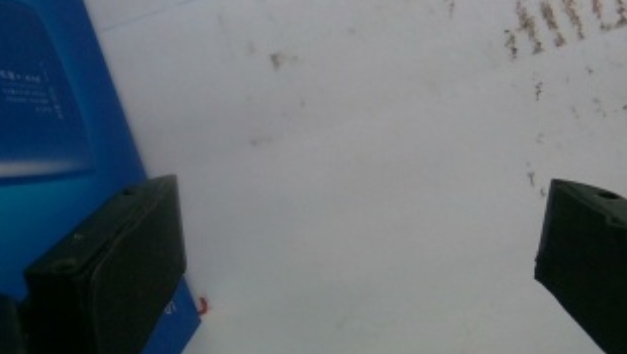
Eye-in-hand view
The surface at [125, 93] is how far from the surface at [220, 250]? Answer: Roughly 9.4 cm.
Depth to the surface at [388, 35], please. Answer: Roughly 21.4 cm.
Camera-to-surface at [220, 250] range? Answer: Roughly 23.2 cm.
What's the distance from my viewpoint to the surface at [493, 99]? Answer: Roughly 21.9 cm.
